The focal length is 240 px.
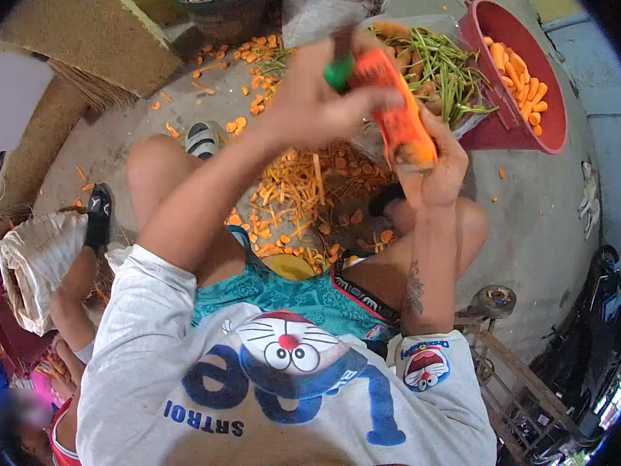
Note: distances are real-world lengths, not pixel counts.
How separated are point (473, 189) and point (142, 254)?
1.147 meters

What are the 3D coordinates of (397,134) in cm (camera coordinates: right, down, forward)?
(8.6, -9.6, 20.9)

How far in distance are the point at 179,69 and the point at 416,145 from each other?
91.5 centimetres

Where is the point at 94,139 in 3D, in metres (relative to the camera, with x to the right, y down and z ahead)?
(-0.952, -0.429, 0.665)

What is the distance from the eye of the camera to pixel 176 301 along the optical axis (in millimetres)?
223

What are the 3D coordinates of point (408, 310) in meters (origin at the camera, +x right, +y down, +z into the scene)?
(0.152, 0.119, 0.334)

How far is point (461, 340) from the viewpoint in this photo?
29.0cm

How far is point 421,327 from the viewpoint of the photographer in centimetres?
31.6

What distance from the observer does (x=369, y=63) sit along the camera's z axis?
15.7cm

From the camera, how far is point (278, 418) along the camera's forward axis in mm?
174

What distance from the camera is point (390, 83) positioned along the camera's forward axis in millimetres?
167

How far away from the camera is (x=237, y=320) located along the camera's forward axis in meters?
0.337

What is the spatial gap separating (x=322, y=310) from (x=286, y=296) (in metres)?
0.076

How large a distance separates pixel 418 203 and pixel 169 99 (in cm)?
90.8

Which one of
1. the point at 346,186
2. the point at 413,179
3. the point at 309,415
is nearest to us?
the point at 309,415

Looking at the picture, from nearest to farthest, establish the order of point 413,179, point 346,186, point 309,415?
point 309,415
point 413,179
point 346,186

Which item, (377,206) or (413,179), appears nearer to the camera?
(413,179)

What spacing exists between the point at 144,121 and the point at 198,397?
0.965 metres

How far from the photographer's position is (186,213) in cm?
23.5

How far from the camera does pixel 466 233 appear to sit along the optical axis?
322mm

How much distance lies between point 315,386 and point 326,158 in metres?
0.699

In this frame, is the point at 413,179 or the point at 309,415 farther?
the point at 413,179
